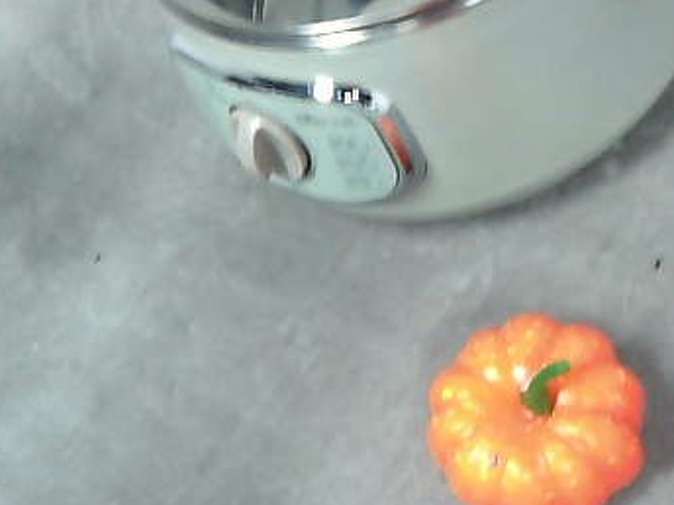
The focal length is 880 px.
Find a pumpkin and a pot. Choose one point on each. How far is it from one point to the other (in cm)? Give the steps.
Pumpkin: at (537, 417), depth ≈ 32.8 cm
Pot: at (508, 81), depth ≈ 33.3 cm
Difference in the image plane ≈ 12.7 cm
Depth difference = 33.3 − 32.8 = 0.5 cm
Distance = √(difference in the image plane² + depth difference²) = √(12.7² + 0.5²) = 12.7 cm
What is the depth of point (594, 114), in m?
0.37
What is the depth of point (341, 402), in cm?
41.6
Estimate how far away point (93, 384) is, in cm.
46.7
